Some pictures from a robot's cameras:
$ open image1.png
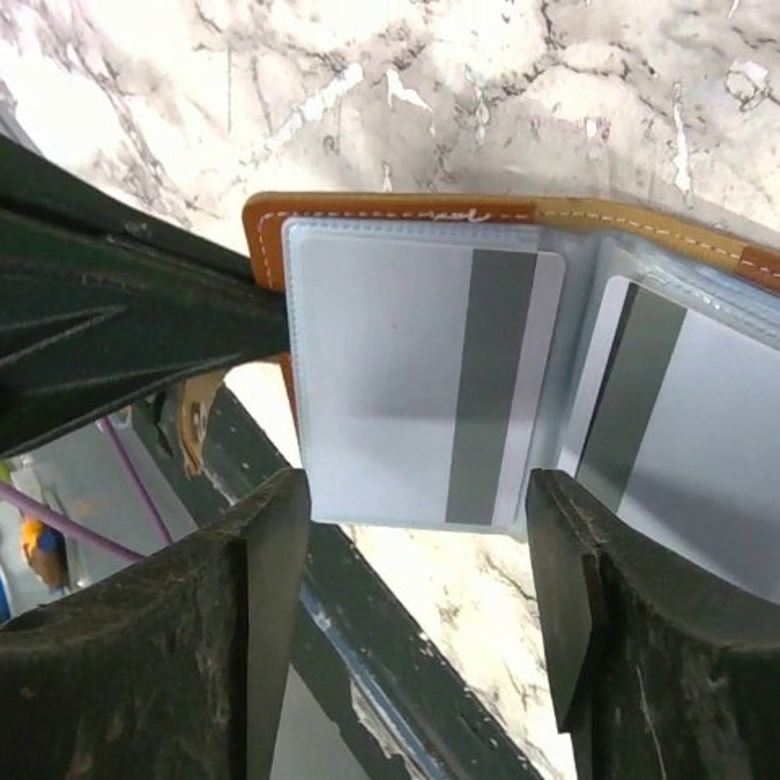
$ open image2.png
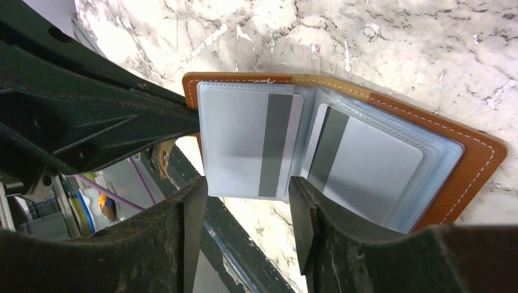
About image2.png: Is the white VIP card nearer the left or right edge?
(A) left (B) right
(B) right
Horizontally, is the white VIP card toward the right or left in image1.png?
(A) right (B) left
(A) right
